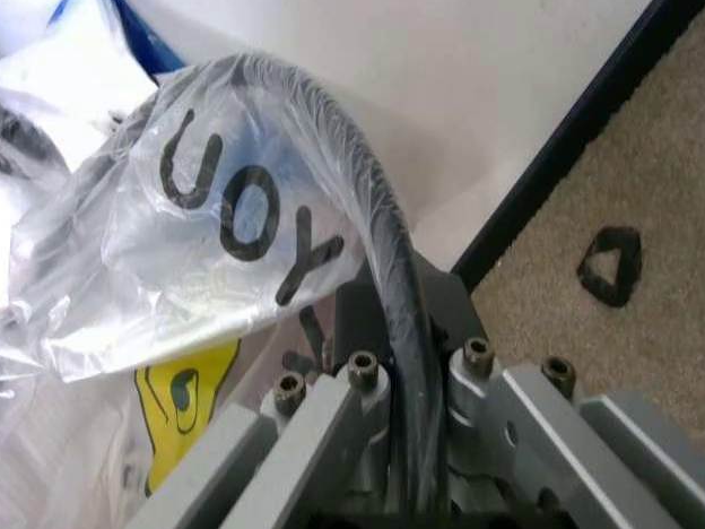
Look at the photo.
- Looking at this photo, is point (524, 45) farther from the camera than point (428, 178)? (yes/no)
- no
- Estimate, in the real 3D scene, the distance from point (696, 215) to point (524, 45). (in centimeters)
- 20.1 centimetres
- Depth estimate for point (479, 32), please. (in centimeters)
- 36.4 centimetres
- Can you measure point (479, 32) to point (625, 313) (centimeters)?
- 26.0 centimetres
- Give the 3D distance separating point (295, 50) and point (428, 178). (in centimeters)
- 18.6 centimetres
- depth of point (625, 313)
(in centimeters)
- 37.6 centimetres
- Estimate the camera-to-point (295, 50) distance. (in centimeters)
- 34.3 centimetres
